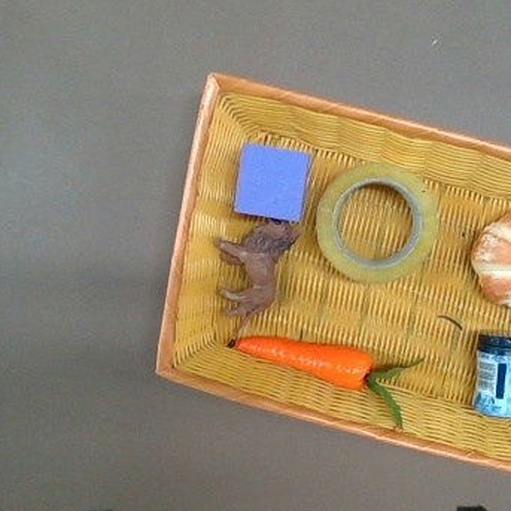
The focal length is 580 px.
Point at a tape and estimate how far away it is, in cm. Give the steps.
Position in the image: (404, 182)
Edges: (318, 222), (437, 222)
Span in the image = 437 - 318 = 119 px
True span: about 11.5 cm
Distance from the camera = focal length * true span / span in the image = 580 * 11.5 / 119 = 56.1 cm
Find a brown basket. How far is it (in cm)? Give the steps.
Position in the image: (477, 178)
Edges: (347, 430), (424, 125)
Span in the image = sqrt((424 - 347)^2 + (430 - 125)^2) = 315 px
True span: about 28.8 cm
Distance from the camera = focal length * true span / span in the image = 580 * 28.8 / 315 = 53.0 cm
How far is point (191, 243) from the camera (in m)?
0.532
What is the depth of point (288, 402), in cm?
55.2
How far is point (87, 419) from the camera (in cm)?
62.0
